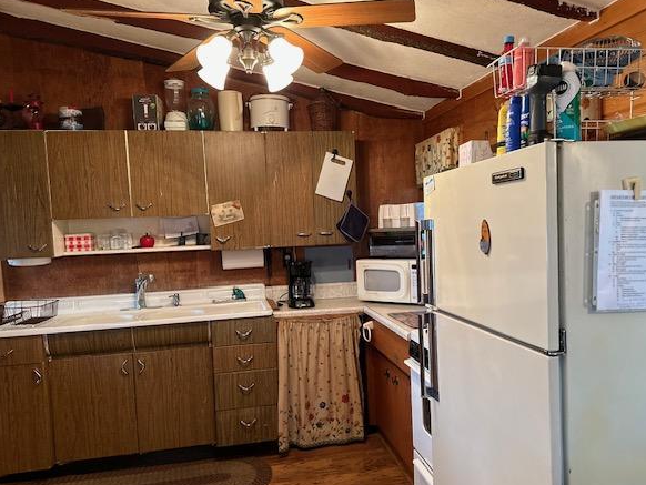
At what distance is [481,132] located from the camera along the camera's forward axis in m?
2.64

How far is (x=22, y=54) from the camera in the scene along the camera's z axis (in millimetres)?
3013

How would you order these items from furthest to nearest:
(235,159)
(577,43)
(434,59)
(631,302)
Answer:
(235,159), (434,59), (577,43), (631,302)

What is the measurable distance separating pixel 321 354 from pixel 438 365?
138 centimetres

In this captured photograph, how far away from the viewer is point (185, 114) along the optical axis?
3.06 meters

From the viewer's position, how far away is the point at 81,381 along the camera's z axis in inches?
105

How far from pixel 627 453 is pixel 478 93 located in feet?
6.88

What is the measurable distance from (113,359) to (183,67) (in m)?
1.73

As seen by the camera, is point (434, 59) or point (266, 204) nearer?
point (434, 59)

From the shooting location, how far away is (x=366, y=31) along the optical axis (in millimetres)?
2278

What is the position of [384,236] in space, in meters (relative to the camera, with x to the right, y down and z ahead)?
(0.43, -0.04, 3.06)

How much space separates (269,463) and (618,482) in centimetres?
216

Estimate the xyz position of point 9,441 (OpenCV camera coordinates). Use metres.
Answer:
(-1.82, 1.16, 2.62)

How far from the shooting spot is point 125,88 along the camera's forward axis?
314 centimetres

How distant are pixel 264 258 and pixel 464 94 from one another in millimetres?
1788

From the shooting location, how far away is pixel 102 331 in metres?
2.68

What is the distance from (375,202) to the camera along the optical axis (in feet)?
11.5

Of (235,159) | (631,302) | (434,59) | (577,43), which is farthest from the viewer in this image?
(235,159)

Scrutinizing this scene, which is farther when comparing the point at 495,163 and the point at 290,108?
the point at 290,108

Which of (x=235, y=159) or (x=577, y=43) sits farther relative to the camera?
(x=235, y=159)

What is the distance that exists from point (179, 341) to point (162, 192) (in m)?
0.97

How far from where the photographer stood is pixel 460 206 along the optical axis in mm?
1431

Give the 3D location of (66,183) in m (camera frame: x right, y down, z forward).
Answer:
(-1.62, -0.37, 2.83)
